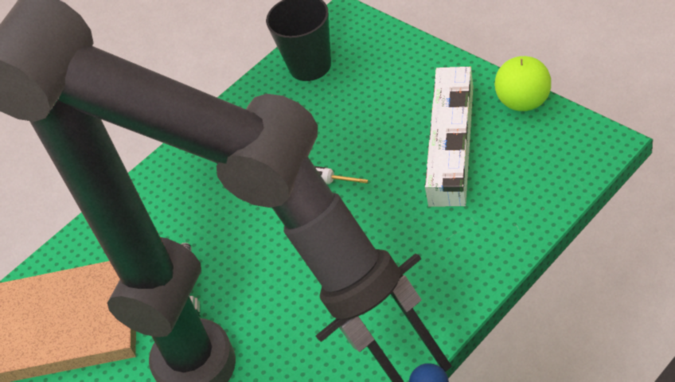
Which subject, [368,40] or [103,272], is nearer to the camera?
[103,272]

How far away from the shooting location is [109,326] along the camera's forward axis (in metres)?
1.295

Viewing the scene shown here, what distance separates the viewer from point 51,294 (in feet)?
4.399

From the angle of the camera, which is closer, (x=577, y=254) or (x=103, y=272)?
(x=103, y=272)

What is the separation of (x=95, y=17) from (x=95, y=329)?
178.8 centimetres

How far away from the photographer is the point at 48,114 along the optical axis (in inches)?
35.41

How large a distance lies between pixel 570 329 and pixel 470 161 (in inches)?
31.55

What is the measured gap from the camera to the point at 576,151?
1372 mm

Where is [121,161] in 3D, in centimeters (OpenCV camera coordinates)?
(-19.5, -2.6, 100.9)

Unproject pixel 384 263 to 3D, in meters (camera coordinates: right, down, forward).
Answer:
(0.043, 0.068, 1.044)

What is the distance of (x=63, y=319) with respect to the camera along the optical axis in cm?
131.4

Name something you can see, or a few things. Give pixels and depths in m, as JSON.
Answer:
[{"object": "cup", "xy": [307, 48], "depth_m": 1.478}]

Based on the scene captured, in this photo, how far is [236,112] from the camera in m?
0.981

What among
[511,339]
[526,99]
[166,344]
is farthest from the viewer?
[511,339]

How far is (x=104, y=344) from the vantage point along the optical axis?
128.0 centimetres

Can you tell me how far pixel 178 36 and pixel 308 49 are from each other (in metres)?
1.411

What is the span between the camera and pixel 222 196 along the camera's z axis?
1425 mm

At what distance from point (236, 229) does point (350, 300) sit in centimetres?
38.3
